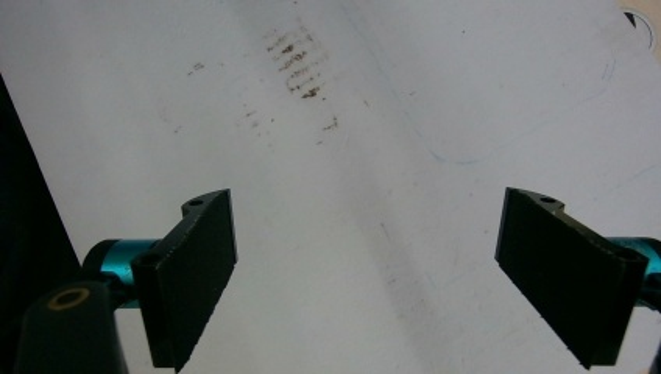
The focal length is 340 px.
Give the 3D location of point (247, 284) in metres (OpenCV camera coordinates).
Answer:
(-0.067, 0.080, 0.275)

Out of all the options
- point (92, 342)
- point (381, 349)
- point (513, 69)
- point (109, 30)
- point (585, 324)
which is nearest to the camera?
point (92, 342)

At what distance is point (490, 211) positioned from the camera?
273 mm

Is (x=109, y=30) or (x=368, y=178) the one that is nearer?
(x=368, y=178)

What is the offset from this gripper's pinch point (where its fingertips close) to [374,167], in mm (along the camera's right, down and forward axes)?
(28, -22, 169)

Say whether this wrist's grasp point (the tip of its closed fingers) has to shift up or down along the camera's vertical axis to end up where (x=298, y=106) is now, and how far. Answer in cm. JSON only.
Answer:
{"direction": "up", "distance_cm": 7.5}

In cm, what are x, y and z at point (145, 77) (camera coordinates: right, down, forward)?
(-16.4, -9.7, 30.0)

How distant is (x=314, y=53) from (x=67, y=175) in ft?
0.785

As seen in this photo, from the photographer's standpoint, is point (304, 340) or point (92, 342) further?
point (304, 340)

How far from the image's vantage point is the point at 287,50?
0.296 m

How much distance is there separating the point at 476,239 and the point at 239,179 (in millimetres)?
200

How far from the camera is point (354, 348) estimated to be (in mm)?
265

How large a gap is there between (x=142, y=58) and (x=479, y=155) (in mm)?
306

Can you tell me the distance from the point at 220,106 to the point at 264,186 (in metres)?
0.080

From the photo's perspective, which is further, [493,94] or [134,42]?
[134,42]

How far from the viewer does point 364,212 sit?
27.7 centimetres

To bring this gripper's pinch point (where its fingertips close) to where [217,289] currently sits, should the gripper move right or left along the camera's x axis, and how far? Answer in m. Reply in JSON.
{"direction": "left", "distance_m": 0.038}

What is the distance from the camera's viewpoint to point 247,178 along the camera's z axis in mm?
285

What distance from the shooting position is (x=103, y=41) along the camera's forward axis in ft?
1.005

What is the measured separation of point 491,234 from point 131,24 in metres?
0.364

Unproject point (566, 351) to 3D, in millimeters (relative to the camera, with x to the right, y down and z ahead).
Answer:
(182, 127, 258)

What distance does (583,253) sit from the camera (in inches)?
2.83

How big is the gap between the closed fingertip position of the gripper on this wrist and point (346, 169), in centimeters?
17.1

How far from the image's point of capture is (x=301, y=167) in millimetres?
284

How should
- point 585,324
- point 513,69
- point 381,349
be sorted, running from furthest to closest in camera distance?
1. point 513,69
2. point 381,349
3. point 585,324

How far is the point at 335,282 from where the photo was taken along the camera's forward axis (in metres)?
0.272

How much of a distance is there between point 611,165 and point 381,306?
21.9cm
